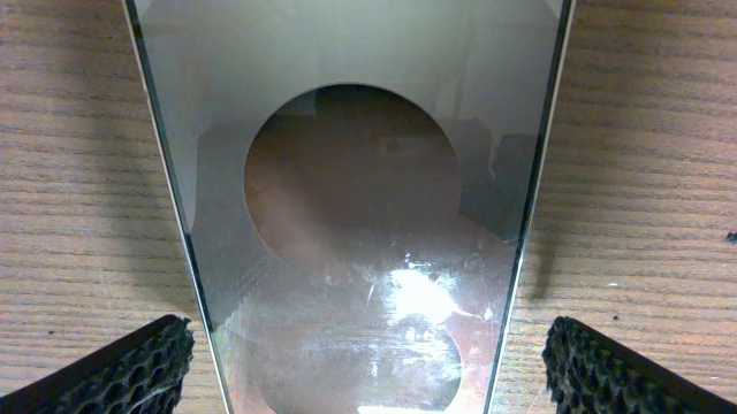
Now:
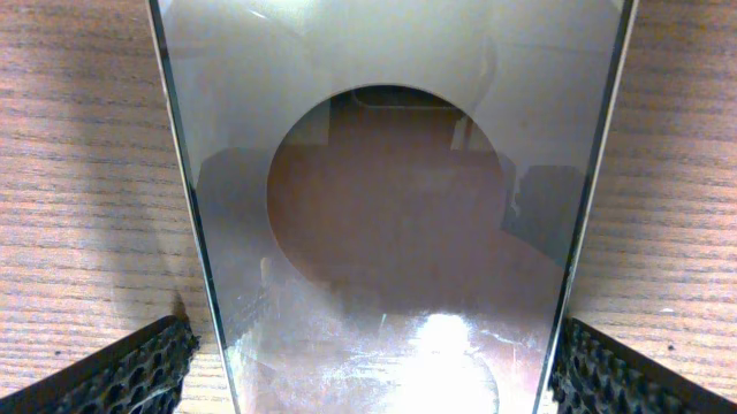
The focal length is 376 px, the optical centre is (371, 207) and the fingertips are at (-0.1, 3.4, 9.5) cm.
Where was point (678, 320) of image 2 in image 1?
[622, 293]
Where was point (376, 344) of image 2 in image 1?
[348, 319]
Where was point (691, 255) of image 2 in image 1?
[632, 235]
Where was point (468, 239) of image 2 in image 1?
[428, 223]
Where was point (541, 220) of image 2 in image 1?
[494, 205]
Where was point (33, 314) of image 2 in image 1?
[26, 297]
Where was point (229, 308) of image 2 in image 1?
[215, 288]
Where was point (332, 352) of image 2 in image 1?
[308, 326]
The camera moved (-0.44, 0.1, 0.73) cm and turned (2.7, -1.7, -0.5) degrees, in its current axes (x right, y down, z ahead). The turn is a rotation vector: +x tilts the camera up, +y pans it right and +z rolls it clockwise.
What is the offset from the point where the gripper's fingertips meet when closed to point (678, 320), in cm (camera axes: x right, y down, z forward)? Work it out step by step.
Match in image 1: (622, 293)
Lens distortion: small
With the camera's turn undone = (622, 293) rotated by (-2.7, 1.7, 0.5) degrees = (641, 316)
Shift in x = 641 - 678 = -37 px
Pixels from centre = 641 - 371 = 270 px
Depth = (focal length × move right - pixels from centre × move ahead) / shift = (376 × (-0.44) - 270 × 0.73) / (-37) = (-165.44 - 197.1) / (-37) = -362.54 / (-37) = 9.8 cm
Right of the camera = (x - centre x) × depth / focal length = (678 - 371) × 9.8 / 376 = 8.0 cm
Down from the camera = (y - centre y) × depth / focal length = (320 - 207) × 9.8 / 376 = 2.9 cm
From the fingertips = (right, down, depth) - fingertips = (8.0, 2.9, 9.8) - (-0.1, 3.4, 9.5) = (8.1, -0.5, 0.3) cm
If I closed now, would that point be between the fingertips? no
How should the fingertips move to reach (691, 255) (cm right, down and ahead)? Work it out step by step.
Match in image 1: (632, 235)
Lens distortion: small
With the camera's turn undone = (632, 235) rotated by (-2.7, 1.7, 0.5) degrees = (650, 256)
Shift in x = 650 - 691 = -41 px
Pixels from centre = 650 - 371 = 279 px
Depth = (focal length × move right - pixels from centre × move ahead) / shift = (376 × (-0.44) - 279 × 0.73) / (-41) = (-165.44 - 203.67) / (-41) = -369.11 / (-41) = 9.0 cm
Right of the camera = (x - centre x) × depth / focal length = (691 - 371) × 9.0 / 376 = 7.7 cm
Down from the camera = (y - centre y) × depth / focal length = (255 - 207) × 9.0 / 376 = 1.1 cm
From the fingertips = (right, down, depth) - fingertips = (7.7, 1.1, 9.0) - (-0.1, 3.4, 9.5) = (7.8, -2.3, -0.5) cm
If I closed now, would that point be between the fingertips? no
